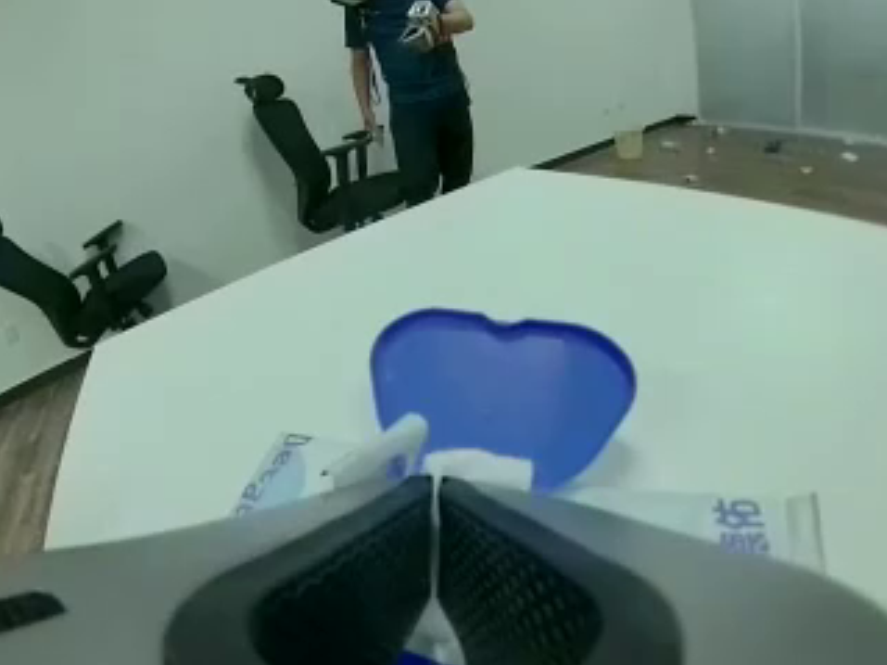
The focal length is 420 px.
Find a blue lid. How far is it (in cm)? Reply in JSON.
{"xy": [546, 393], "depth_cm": 15.1}
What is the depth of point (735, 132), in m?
3.182
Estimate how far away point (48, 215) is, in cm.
164.5
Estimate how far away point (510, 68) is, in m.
2.677
